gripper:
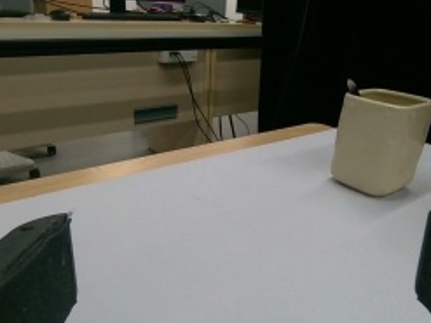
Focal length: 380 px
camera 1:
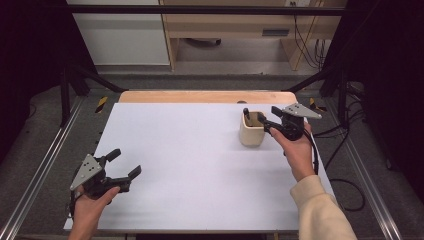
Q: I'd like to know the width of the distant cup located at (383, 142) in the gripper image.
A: Approximately 99 mm.
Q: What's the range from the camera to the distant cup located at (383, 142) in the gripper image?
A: Approximately 410 mm.
